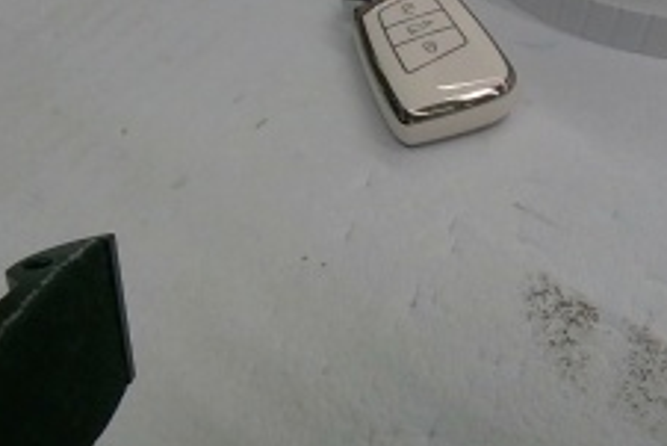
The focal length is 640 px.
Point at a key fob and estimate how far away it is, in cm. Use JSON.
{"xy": [438, 69], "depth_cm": 19.1}
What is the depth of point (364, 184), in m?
0.19
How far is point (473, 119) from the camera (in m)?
0.19
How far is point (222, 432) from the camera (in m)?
0.15
